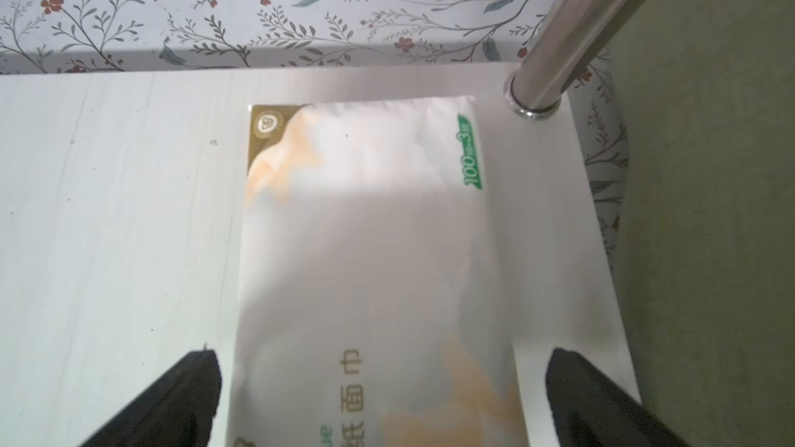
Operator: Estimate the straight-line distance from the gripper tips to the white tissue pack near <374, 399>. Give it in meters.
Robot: 0.008 meters from the fingertips.
